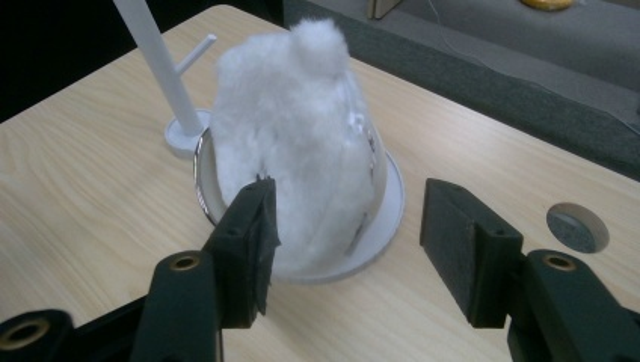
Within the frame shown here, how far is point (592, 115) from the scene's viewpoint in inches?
45.29

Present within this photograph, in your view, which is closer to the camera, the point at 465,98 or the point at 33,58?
the point at 33,58

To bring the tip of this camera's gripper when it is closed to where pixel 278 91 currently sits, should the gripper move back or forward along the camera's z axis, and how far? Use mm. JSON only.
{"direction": "forward", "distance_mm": 50}

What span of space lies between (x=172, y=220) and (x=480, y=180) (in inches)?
11.33

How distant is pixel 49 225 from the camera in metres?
0.297

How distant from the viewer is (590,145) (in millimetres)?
1082

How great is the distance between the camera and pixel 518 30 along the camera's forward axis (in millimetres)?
1475

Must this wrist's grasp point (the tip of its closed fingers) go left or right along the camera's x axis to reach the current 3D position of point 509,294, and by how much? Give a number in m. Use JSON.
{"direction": "right", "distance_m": 0.034}

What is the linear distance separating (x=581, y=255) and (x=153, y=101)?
1.493 ft

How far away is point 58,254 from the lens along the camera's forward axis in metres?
0.281

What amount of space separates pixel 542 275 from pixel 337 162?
88 mm

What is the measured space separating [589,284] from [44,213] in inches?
15.43

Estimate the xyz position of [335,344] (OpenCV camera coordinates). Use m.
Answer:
(0.012, 0.118, 0.236)

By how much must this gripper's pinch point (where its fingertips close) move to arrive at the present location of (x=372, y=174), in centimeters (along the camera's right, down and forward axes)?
(1.5, -0.9, 3.4)

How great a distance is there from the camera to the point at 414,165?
32.2cm

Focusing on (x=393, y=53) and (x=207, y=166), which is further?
(x=393, y=53)

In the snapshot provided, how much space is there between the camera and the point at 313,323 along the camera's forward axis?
24.4cm

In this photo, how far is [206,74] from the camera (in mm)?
412

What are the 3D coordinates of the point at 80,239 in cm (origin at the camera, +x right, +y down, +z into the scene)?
(-21.1, 5.2, 28.8)

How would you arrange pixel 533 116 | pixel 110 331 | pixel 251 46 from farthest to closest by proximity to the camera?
1. pixel 533 116
2. pixel 251 46
3. pixel 110 331

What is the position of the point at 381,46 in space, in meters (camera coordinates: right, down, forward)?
(0.273, -0.598, 1.450)

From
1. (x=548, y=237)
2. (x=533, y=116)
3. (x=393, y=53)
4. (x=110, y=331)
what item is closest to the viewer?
(x=110, y=331)

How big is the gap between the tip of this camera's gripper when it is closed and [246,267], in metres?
0.049

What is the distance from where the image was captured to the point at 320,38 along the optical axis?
5.46 inches

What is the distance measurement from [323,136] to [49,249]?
0.948 feet

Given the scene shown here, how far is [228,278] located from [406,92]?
35.4cm

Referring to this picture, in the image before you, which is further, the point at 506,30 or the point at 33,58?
the point at 506,30
